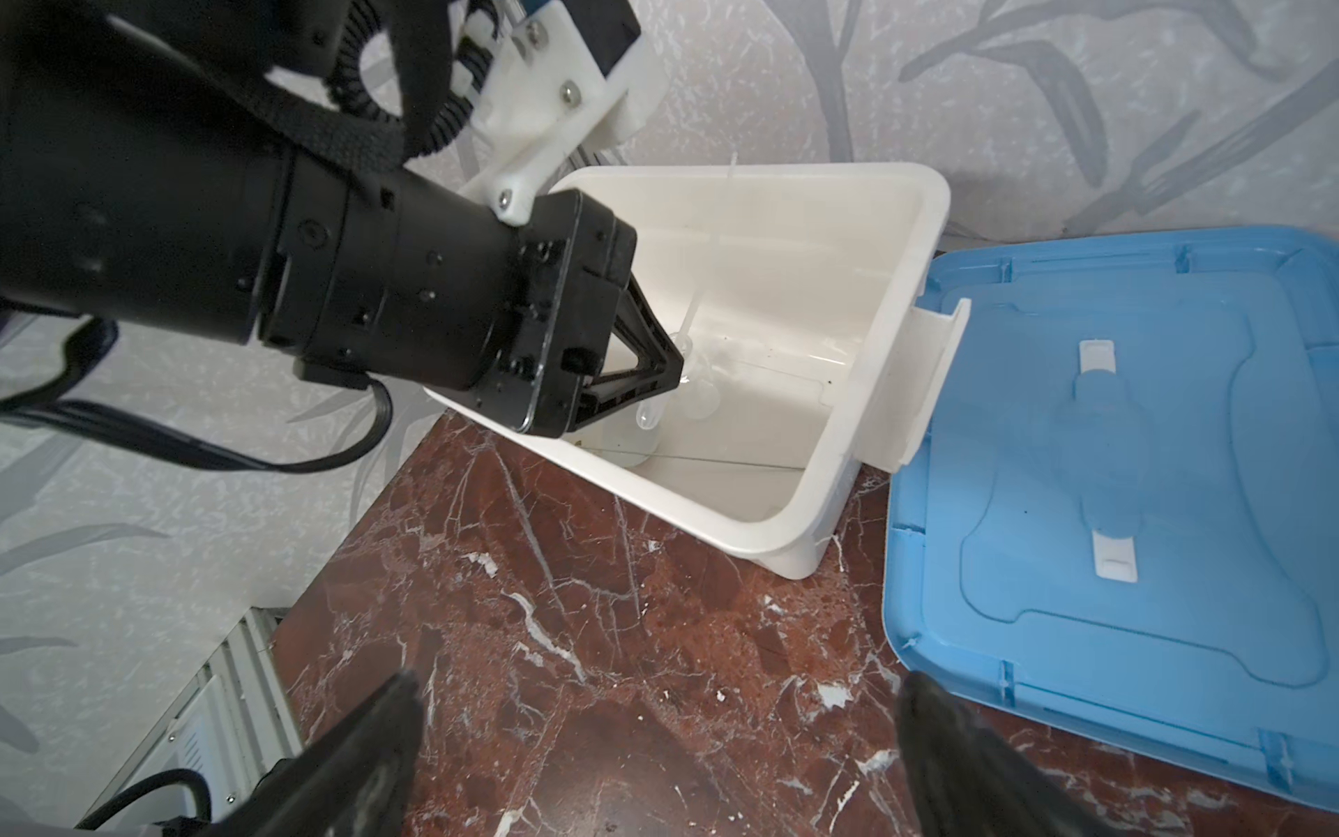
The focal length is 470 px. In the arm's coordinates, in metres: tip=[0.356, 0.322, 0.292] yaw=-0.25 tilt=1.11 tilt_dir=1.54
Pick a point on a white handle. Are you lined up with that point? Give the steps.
White handle: pixel (927, 341)
Where the gripper would land if lowered straight down: (821, 740)
Error right in the picture ≈ 0.106 m
Error up in the picture ≈ 0.163 m
Picture right, in the arm's axes = (cos(yaw), sin(yaw)) = (cos(-0.25), sin(-0.25)) = (0.969, -0.247)
Picture up, in the arm's axes = (-sin(yaw), cos(yaw)) = (0.247, 0.969)
Move = error right * picture right + error up * picture up = 0.106 * (0.969, -0.247) + 0.163 * (0.247, 0.969) = (0.143, 0.132) m
Goal = tip + move = (0.356, 0.322) + (0.143, 0.132) = (0.499, 0.454) m
Distance to move = sqrt(0.143^2 + 0.132^2) = 0.195 m
Lined up (within 0.02 m)? 0.195 >= 0.02, so no
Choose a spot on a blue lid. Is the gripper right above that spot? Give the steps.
Blue lid: pixel (1113, 579)
Where the gripper would land if lowered straight down: (821, 740)
Error right in the picture ≈ 0.185 m
Error up in the picture ≈ 0.072 m
Picture right, in the arm's axes = (cos(yaw), sin(yaw)) = (cos(-0.25), sin(-0.25)) = (0.969, -0.247)
Picture up, in the arm's axes = (-sin(yaw), cos(yaw)) = (0.247, 0.969)
Move = error right * picture right + error up * picture up = 0.185 * (0.969, -0.247) + 0.072 * (0.247, 0.969) = (0.197, 0.024) m
Goal = tip + move = (0.356, 0.322) + (0.197, 0.024) = (0.553, 0.346) m
Distance to move = sqrt(0.197^2 + 0.024^2) = 0.198 m
Lined up (within 0.02 m)? 0.198 >= 0.02, so no
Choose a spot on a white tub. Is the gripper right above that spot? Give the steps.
White tub: pixel (811, 333)
Where the gripper would land if lowered straight down: (821, 740)
Error right in the picture ≈ 0.053 m, after correcting for the viewing angle (in raw pixels, the point is left of the landing spot)
Error up in the picture ≈ 0.283 m
Picture right, in the arm's axes = (cos(yaw), sin(yaw)) = (cos(-0.25), sin(-0.25)) = (0.969, -0.247)
Picture up, in the arm's axes = (-sin(yaw), cos(yaw)) = (0.247, 0.969)
Move = error right * picture right + error up * picture up = 0.053 * (0.969, -0.247) + 0.283 * (0.247, 0.969) = (0.121, 0.261) m
Goal = tip + move = (0.356, 0.322) + (0.121, 0.261) = (0.477, 0.583) m
Distance to move = sqrt(0.121^2 + 0.261^2) = 0.288 m
Lined up (within 0.02 m)? 0.288 >= 0.02, so no
